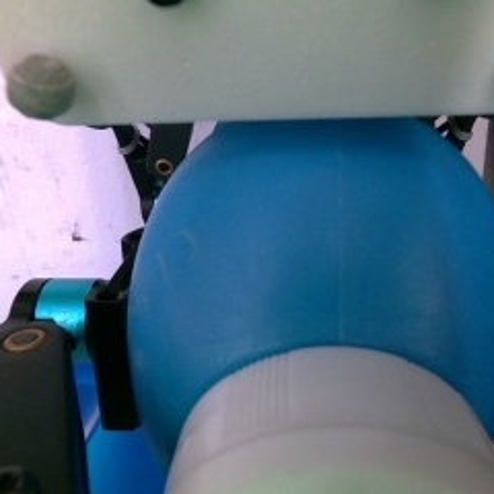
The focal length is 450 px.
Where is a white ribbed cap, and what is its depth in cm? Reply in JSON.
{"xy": [330, 427], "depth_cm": 5.0}
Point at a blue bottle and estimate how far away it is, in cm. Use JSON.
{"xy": [330, 256], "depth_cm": 6.5}
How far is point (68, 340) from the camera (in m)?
0.077
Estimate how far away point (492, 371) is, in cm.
6.9
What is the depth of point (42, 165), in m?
0.275
